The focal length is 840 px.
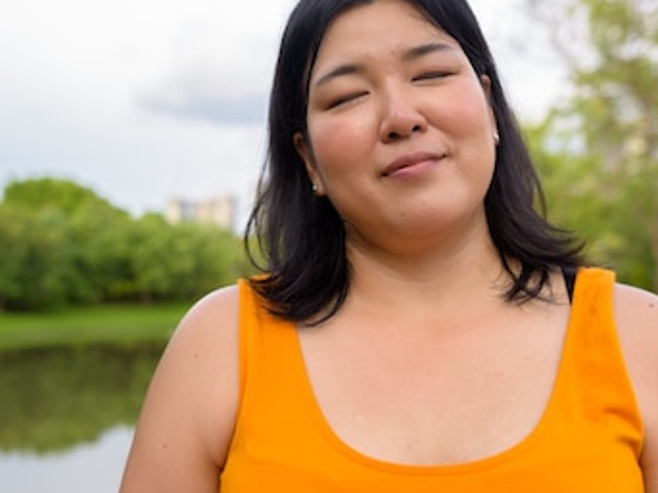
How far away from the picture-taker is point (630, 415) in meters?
1.05

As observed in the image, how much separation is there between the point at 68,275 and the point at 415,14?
37.7 meters

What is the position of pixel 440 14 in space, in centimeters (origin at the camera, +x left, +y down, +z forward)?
(-16, -33, 120)

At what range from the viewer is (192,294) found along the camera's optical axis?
4056cm

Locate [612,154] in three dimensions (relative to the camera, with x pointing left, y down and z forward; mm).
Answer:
(-5122, -1662, 15123)

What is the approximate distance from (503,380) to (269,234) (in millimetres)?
513

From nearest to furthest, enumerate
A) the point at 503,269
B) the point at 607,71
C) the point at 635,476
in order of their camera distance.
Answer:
the point at 635,476 < the point at 503,269 < the point at 607,71

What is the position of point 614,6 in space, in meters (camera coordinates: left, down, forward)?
(-4.61, -3.87, 13.49)

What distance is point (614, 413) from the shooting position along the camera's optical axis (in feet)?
3.45

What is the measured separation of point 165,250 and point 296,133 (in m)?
38.2

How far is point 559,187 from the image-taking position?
1499cm

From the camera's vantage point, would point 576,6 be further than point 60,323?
No

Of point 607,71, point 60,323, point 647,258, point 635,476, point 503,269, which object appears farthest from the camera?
point 60,323

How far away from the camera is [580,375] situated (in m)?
1.09

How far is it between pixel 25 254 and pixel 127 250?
18.3 feet

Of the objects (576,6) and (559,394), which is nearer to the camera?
(559,394)

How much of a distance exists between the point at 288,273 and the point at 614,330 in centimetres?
47

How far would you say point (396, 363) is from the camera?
116cm

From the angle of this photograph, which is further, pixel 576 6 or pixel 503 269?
pixel 576 6

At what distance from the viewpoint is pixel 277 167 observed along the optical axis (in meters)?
1.41

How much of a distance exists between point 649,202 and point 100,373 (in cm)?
1213

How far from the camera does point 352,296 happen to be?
1.25 metres

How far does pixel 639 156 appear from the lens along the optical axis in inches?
579
